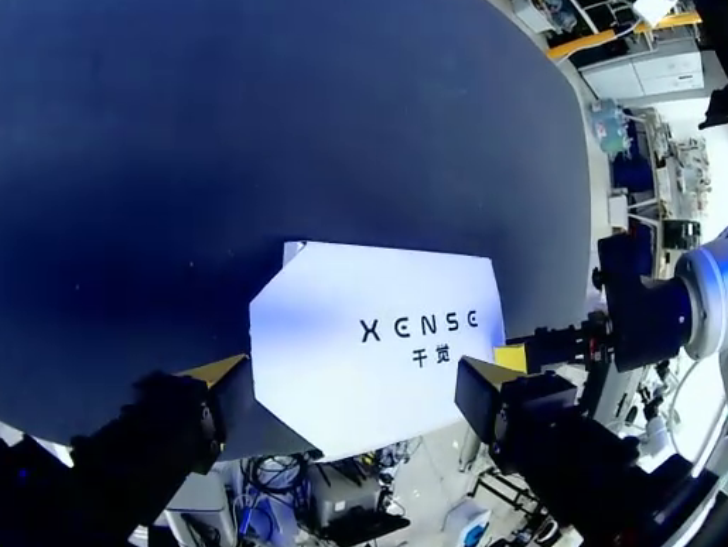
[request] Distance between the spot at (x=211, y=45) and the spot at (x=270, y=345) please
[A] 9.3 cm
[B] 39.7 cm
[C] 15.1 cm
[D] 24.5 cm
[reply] [D] 24.5 cm
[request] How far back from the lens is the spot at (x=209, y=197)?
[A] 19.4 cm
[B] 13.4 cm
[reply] [A] 19.4 cm
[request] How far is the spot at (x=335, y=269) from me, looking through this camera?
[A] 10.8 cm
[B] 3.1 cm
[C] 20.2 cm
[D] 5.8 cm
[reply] [C] 20.2 cm
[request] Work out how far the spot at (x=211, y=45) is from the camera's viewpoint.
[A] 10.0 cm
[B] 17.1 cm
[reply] [B] 17.1 cm
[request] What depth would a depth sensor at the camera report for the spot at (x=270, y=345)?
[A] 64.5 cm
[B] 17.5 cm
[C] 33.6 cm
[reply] [B] 17.5 cm
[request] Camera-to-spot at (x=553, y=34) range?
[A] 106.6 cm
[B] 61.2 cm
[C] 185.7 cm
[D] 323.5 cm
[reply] [C] 185.7 cm
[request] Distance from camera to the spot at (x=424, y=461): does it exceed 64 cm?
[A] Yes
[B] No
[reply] [A] Yes
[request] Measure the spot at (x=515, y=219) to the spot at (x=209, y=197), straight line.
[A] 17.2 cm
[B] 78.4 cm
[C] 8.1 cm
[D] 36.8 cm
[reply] [D] 36.8 cm
